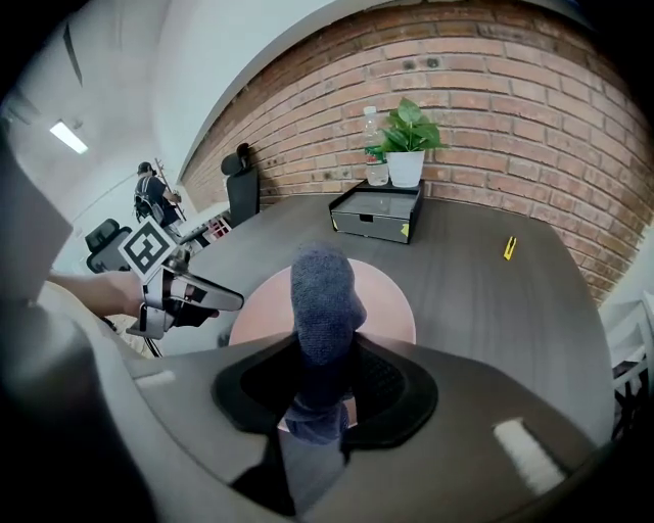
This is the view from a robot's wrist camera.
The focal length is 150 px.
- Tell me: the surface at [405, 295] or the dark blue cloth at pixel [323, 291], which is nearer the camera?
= dark blue cloth at pixel [323, 291]
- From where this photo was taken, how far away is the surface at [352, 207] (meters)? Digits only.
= 0.379
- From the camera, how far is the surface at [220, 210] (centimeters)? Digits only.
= 119.8
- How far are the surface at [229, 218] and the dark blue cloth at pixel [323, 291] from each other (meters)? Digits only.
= 1.558
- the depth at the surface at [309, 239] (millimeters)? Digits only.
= 425
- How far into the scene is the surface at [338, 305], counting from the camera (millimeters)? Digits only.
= 86
